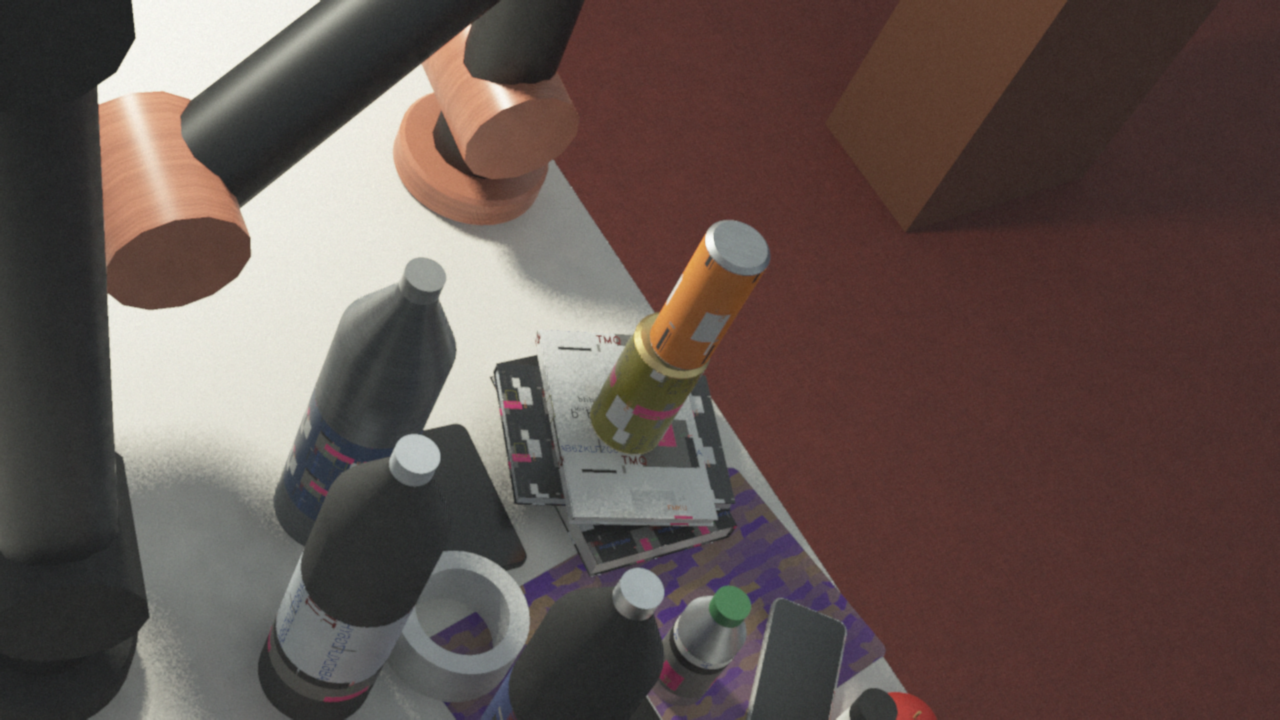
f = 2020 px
The distance of the can at (709,294) from the bottle at (356,584) is about 37 cm.
Of point (578,355) and the bottle at (356,584), the one in front from the camera's view is the bottle at (356,584).
Along the optical axis, point (1124,431) is offset behind the can at (709,294) by 151 cm.
When point (425,676) and point (1147,163) are compared by distance to the camera, the closer is point (425,676).
